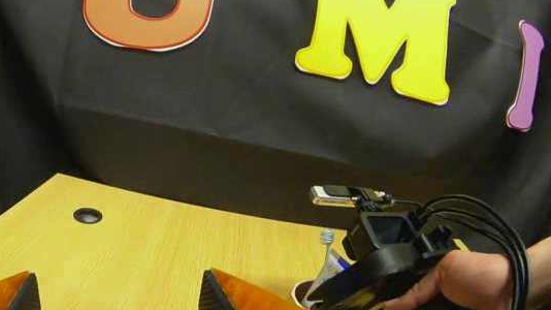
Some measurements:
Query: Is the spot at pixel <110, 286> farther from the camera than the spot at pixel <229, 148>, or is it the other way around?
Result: spot at pixel <229, 148>
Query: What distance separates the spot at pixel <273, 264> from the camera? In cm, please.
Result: 56.2
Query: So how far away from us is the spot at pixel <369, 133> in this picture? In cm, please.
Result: 65.7
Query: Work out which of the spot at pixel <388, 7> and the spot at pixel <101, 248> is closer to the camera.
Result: spot at pixel <101, 248>
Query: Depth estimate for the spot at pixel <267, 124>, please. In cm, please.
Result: 61.5
